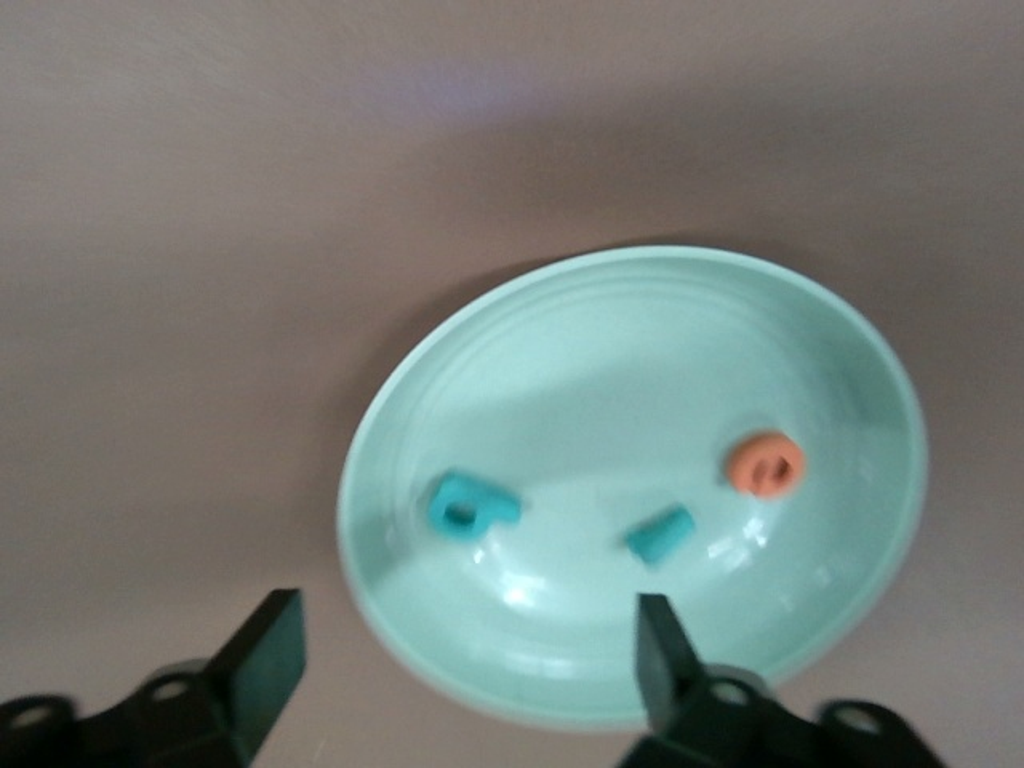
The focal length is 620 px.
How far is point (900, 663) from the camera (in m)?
0.284
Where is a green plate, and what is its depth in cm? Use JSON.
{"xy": [562, 368], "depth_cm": 20.7}
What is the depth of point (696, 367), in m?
0.209
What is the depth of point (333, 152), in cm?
18.0
